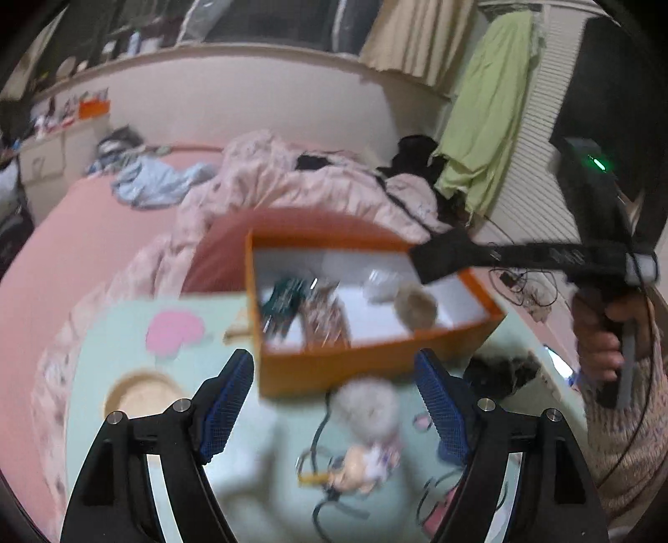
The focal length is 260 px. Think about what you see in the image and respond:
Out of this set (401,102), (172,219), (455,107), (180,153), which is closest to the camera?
(172,219)

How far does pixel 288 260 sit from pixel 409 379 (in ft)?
0.508

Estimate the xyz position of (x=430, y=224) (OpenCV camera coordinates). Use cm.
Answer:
(30.9, -19.1, 76.5)

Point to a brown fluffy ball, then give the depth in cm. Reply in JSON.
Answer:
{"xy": [416, 305], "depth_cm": 26.0}

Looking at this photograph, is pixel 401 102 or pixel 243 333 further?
pixel 401 102

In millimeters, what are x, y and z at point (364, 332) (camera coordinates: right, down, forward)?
(30, 46, 243)

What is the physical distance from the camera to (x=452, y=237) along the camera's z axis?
6.92 inches

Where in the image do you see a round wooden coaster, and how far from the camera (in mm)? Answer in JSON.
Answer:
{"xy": [140, 397], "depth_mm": 142}

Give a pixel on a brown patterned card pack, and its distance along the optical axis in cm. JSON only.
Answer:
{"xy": [324, 322], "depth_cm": 21.3}

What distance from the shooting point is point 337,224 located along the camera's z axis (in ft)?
1.050

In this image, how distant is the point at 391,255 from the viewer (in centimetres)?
27.5

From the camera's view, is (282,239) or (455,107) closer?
(282,239)

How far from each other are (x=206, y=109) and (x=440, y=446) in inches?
54.16

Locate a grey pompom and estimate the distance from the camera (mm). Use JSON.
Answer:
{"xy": [368, 403], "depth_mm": 159}

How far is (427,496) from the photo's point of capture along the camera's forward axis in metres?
0.130

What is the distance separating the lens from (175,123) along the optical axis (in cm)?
88.3

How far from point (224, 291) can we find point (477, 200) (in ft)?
3.216

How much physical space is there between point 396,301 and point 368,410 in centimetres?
14.3

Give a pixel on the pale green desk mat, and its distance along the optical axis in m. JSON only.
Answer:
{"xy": [259, 460], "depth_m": 0.135}

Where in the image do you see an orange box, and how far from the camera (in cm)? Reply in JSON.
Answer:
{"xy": [334, 368], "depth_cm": 15.5}

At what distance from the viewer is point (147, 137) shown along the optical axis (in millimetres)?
869

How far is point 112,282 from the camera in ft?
1.080

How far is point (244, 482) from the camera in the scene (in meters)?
0.120
